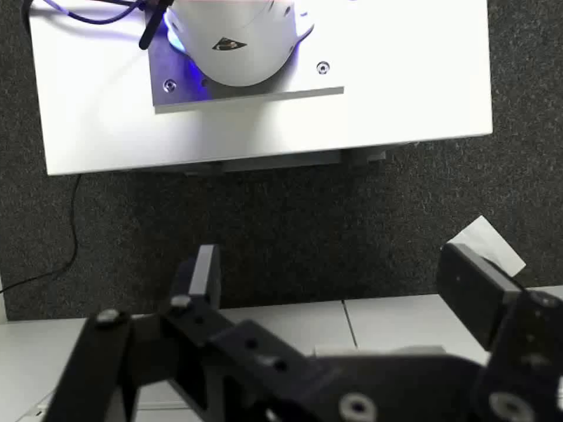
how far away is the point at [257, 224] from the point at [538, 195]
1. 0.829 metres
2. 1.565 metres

1. 0.829 metres

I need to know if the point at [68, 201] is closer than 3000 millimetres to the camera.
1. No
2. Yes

2. Yes

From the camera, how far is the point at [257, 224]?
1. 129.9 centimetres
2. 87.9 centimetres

1. 129.9 centimetres

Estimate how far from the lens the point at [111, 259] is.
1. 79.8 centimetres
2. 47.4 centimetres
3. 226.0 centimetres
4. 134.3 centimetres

4. 134.3 centimetres

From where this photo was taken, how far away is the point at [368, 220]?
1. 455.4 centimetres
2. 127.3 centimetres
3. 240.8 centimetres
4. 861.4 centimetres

2. 127.3 centimetres

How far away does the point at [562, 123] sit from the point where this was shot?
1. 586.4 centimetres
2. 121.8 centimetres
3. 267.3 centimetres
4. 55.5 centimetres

2. 121.8 centimetres

